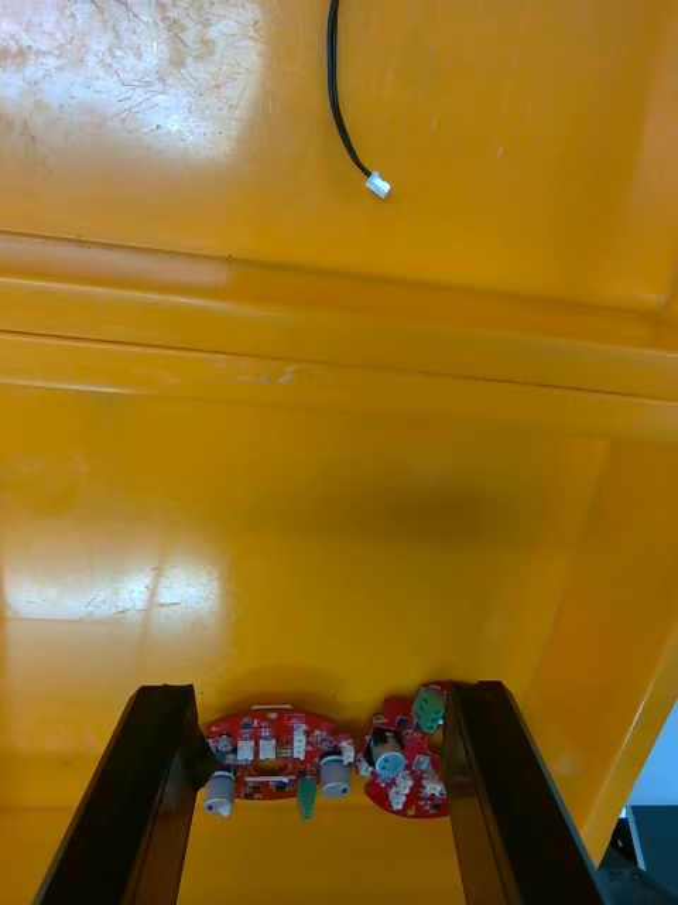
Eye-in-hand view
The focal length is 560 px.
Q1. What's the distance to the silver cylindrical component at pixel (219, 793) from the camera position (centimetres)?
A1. Approximately 28 centimetres

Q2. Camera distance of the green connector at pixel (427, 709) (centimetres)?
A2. Approximately 29 centimetres

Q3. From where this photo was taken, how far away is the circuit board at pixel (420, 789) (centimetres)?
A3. Approximately 31 centimetres

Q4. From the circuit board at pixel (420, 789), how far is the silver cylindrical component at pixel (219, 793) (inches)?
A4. Approximately 4 inches

